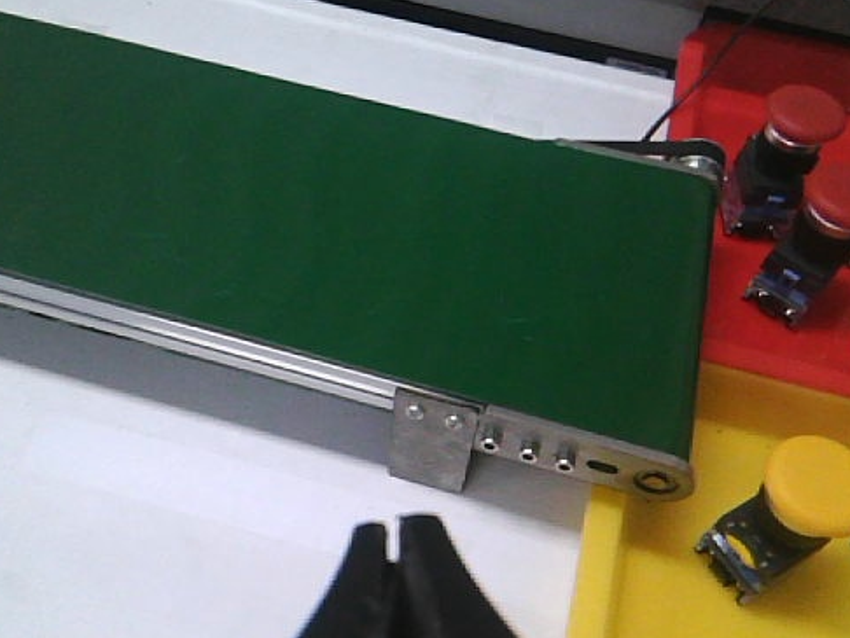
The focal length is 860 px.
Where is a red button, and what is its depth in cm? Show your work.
Pixel: (805, 114)
Edge pixels: (768, 115), (845, 115)
Span in the image = 845 - 768 = 77 px
Physical span ≈ 3.5 cm
Depth = focal length * physical span / span in the image = 860 * 3.5 / 77 = 39.1 cm
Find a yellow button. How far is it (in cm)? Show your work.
Pixel: (821, 490)
Edge pixels: (820, 437), (820, 535)
Span in the image = 535 - 437 = 98 px
Physical span ≈ 3.5 cm
Depth = focal length * physical span / span in the image = 860 * 3.5 / 98 = 30.7 cm
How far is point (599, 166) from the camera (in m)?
0.394
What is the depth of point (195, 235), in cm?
36.0
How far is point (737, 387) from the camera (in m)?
0.387
